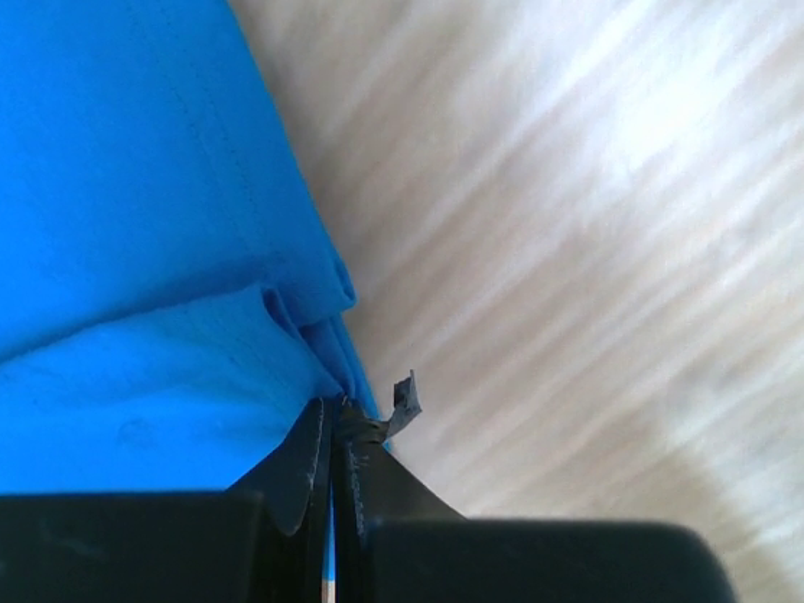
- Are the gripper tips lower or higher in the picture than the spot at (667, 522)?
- higher
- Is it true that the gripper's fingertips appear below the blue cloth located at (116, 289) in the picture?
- yes
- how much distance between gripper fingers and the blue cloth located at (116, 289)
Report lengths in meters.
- 0.067 m
